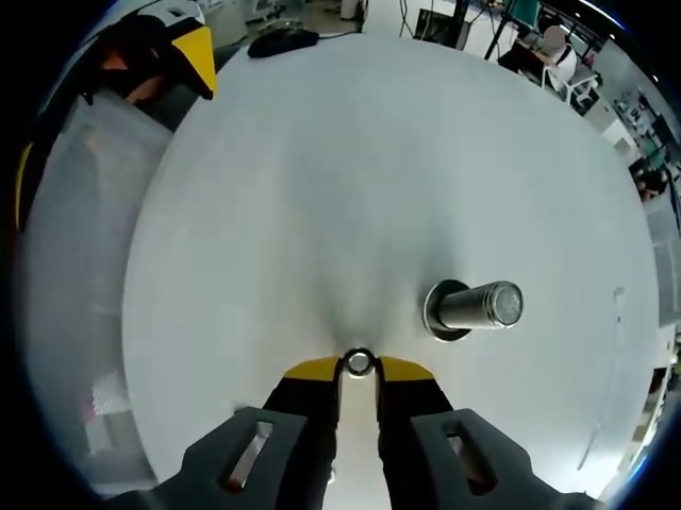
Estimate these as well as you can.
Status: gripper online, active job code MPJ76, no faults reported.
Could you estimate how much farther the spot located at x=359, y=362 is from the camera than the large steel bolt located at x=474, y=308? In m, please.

around 0.040 m

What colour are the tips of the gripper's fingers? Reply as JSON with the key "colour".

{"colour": "yellow"}

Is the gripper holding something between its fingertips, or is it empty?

Holding a small metal part

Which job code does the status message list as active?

MPJ76

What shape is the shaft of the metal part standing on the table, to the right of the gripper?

The shaft is cylindrical.

